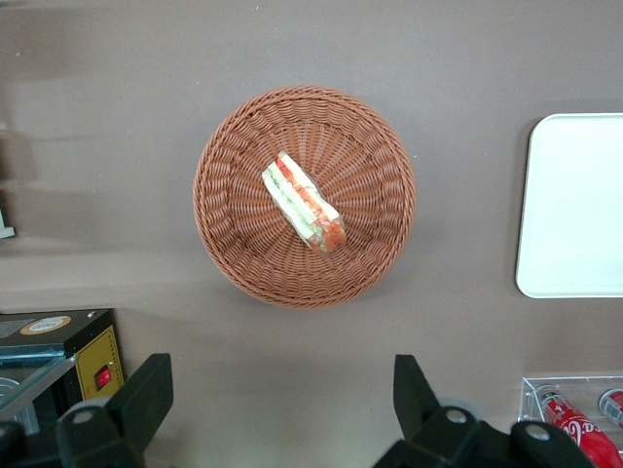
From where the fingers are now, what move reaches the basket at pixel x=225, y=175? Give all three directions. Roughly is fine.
left by 11 cm / up by 8 cm / forward by 38 cm
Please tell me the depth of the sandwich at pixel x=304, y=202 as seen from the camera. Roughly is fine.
about 45 cm
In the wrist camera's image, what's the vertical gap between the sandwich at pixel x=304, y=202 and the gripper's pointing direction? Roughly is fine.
up by 5 cm
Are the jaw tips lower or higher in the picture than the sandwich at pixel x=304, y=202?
lower
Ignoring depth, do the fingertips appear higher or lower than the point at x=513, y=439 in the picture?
higher
